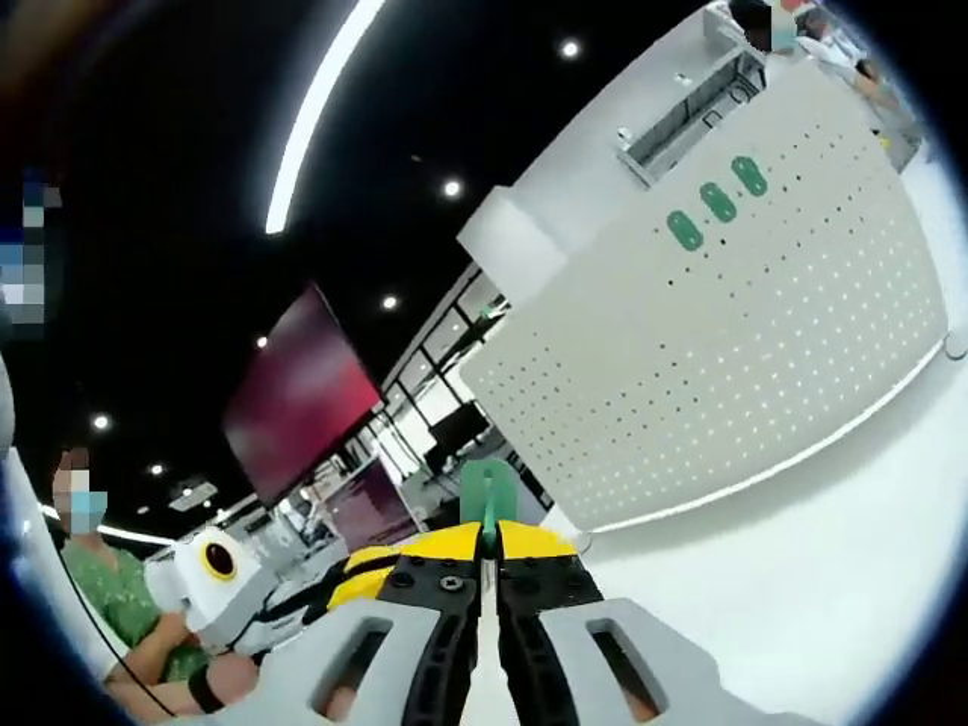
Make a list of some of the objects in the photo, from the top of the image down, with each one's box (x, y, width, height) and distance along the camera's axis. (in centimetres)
large display screen: [224, 286, 156, 219], 66.2 cm
large display screen: [325, 458, 94, 96], 75.4 cm

